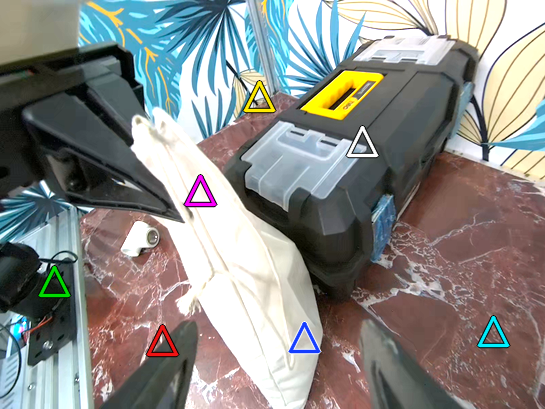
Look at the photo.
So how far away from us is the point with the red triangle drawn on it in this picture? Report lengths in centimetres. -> 36.4 centimeters.
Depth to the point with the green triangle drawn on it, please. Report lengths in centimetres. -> 44.5 centimeters.
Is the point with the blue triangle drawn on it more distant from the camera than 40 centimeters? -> No.
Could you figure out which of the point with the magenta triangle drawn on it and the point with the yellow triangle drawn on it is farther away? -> The point with the yellow triangle drawn on it.
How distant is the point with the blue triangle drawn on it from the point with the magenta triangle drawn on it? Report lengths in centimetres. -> 18.1 centimeters.
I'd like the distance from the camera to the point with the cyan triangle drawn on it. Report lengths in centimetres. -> 26.9 centimeters.
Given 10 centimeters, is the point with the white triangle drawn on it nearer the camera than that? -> No.
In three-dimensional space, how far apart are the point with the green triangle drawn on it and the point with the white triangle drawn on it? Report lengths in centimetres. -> 58.4 centimeters.
